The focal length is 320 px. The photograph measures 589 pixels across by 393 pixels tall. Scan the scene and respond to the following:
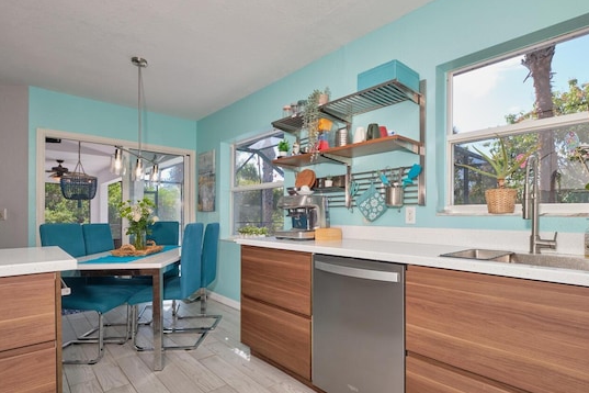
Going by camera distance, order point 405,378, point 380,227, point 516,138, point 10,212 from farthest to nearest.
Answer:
point 10,212 → point 380,227 → point 516,138 → point 405,378

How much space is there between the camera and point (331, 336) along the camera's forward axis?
1.74 metres

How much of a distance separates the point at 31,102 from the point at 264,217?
8.82ft

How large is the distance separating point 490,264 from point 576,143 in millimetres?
956

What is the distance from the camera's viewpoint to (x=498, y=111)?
185 centimetres

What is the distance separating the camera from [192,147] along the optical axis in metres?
4.69

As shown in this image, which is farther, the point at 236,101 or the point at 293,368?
the point at 236,101

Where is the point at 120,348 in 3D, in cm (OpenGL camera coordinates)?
(-138, -122, -260)

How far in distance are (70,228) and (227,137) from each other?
1901mm

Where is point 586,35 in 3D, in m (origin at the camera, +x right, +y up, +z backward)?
(1.47, 0.81, -1.55)

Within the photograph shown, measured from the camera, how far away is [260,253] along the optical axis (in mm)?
2276

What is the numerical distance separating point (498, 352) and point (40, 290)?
1.70 m

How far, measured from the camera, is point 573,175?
1.53m

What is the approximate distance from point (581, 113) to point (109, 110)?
4.44 m

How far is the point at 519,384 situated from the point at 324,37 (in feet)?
7.90

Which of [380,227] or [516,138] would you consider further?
[380,227]

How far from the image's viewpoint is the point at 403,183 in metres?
2.08

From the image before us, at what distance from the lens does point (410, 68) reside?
2086mm

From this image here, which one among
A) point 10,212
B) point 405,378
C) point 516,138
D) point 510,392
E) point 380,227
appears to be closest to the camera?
point 510,392

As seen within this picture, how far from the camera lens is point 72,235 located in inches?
115

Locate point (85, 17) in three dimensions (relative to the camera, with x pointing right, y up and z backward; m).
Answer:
(-1.41, 1.21, -2.29)

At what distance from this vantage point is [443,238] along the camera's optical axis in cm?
185
